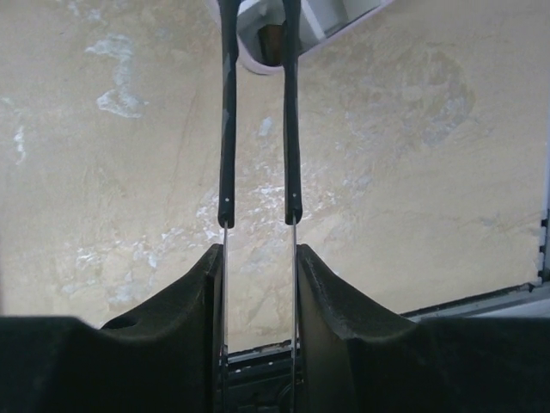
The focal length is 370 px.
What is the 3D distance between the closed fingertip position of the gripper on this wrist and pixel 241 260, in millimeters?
187

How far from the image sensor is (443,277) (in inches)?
14.51

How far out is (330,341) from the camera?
63 millimetres

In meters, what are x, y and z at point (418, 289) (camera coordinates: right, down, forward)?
(0.141, 0.082, 0.369)

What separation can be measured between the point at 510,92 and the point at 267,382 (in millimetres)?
345

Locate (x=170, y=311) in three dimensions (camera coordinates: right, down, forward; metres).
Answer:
(-0.023, 0.023, 0.080)

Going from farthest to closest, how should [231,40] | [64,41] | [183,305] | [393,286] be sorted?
[393,286] > [64,41] > [231,40] > [183,305]

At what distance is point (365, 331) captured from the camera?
0.218 ft

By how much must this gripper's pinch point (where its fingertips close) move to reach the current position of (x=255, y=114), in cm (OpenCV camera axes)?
(-1.0, -9.1, 14.7)

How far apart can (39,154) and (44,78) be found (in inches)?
2.23

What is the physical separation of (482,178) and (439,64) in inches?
4.36

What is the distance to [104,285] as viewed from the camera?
0.321 meters

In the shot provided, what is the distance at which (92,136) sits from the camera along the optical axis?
283 millimetres

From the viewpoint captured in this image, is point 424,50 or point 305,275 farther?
point 424,50

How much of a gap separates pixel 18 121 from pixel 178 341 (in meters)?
0.289

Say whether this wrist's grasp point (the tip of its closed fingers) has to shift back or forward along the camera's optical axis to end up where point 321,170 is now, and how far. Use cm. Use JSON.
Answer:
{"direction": "forward", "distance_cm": 16.9}

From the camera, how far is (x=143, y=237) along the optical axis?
1.027 ft

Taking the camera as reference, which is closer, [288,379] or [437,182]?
[437,182]

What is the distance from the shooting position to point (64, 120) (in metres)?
0.277

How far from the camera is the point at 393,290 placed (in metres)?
0.364

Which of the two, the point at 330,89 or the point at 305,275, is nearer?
the point at 305,275

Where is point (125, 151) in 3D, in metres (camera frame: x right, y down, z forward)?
(-0.118, -0.043, 0.290)

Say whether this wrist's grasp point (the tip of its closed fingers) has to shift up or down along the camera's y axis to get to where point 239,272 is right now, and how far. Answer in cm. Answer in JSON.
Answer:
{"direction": "down", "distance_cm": 4.2}

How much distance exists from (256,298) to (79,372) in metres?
0.319

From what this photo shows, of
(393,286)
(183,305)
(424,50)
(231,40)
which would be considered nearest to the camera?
(183,305)

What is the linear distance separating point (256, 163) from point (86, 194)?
5.49 inches

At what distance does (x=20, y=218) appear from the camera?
0.963 ft
